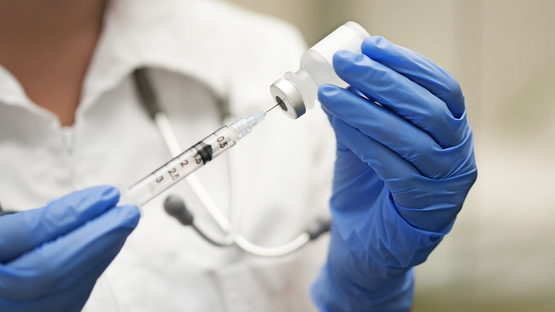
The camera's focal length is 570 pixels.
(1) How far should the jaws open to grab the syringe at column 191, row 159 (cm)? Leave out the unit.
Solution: 1.1
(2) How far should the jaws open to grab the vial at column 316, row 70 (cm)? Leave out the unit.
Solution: 2.5
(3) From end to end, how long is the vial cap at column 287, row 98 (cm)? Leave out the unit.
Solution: 1.9
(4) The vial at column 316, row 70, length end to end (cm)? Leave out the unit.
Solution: 5.2
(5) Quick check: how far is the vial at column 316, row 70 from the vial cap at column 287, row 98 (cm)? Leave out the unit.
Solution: 2.3
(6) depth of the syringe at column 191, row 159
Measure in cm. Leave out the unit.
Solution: 28.8
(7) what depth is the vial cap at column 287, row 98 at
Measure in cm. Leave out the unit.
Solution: 25.5
